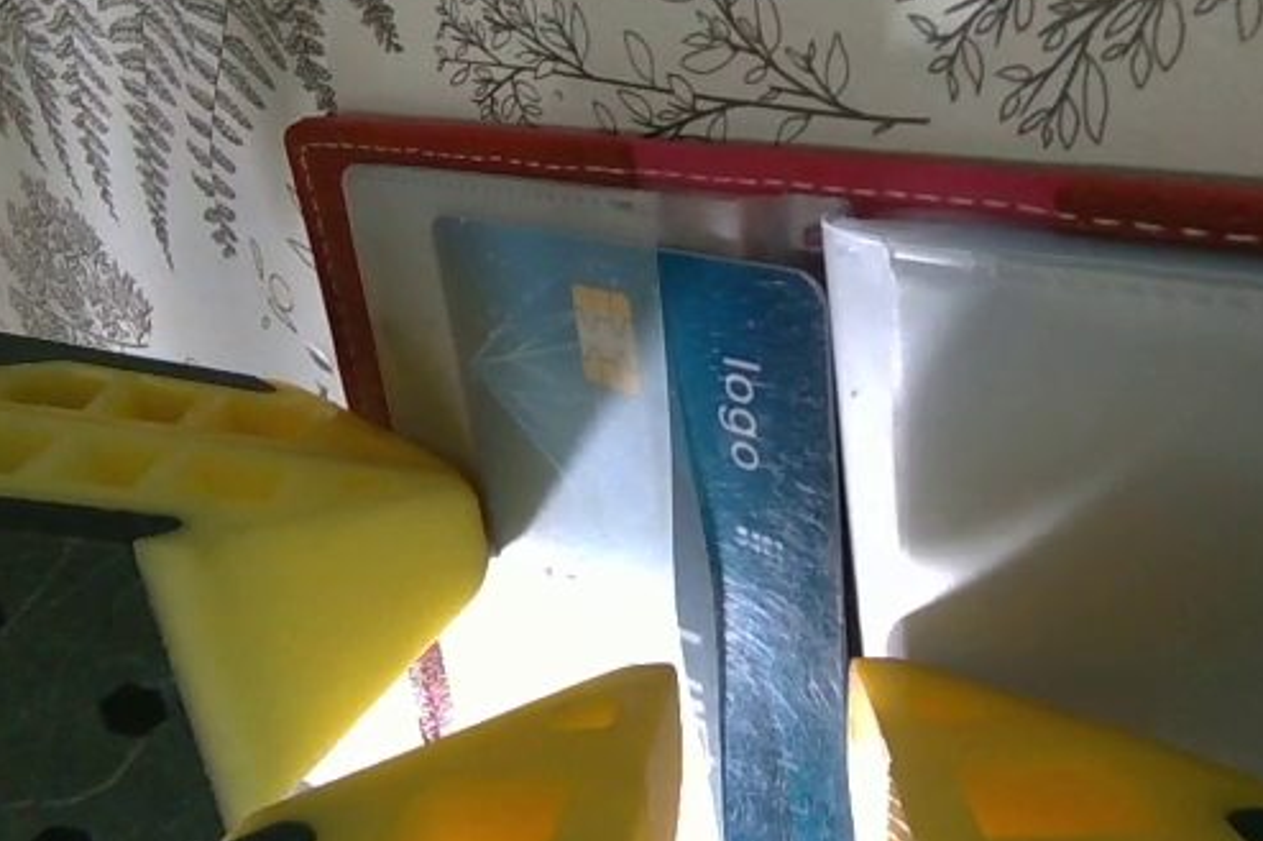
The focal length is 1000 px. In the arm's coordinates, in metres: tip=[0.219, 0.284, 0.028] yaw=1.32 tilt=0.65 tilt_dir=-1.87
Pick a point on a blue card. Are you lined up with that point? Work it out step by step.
Blue card: at (747, 458)
Spot straight below the gripper: (831, 643)
Offset right in the picture ~ -0.010 m
Offset up in the picture ~ 0.018 m
Picture right, in the arm's axes = (cos(yaw), sin(yaw)) = (cos(1.32), sin(1.32)) = (0.248, 0.969)
Picture up, in the arm's axes = (-sin(yaw), cos(yaw)) = (-0.969, 0.248)
Move = offset right * picture right + offset up * picture up = -0.010 * (0.248, 0.969) + 0.018 * (-0.969, 0.248) = (-0.020, -0.005) m
New position = tip + move = (0.219, 0.284) + (-0.020, -0.005) = (0.199, 0.279) m
Distance to move = sqrt((-0.020)**2 + (-0.005)**2) = 0.021 m
Lined up (within 0.02 m)? 0.021 >= 0.02, so no
